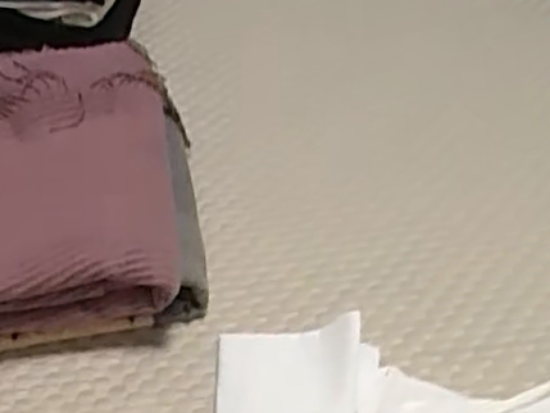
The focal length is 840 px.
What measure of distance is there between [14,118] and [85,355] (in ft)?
0.73

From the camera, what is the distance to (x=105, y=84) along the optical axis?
2.524 ft

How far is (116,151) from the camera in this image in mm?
735

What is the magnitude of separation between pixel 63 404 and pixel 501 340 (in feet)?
1.18

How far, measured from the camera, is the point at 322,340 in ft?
2.30

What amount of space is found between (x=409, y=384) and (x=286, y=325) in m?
0.11

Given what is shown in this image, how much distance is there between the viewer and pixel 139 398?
680 millimetres

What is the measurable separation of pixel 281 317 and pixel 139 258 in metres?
0.15

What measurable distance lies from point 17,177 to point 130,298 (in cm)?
14.7

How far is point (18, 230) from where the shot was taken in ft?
2.15

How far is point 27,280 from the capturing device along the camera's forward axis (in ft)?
2.09

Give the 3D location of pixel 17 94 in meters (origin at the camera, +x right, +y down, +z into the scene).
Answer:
(-0.237, -0.103, 0.747)

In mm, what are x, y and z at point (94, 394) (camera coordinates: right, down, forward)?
(-147, 152, 679)

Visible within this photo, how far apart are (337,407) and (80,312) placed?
0.21m

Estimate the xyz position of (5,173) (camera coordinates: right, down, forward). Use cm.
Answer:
(-23.1, -2.7, 70.1)

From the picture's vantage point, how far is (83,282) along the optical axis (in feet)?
2.12

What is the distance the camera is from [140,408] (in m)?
0.68

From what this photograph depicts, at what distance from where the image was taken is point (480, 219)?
80.3 cm
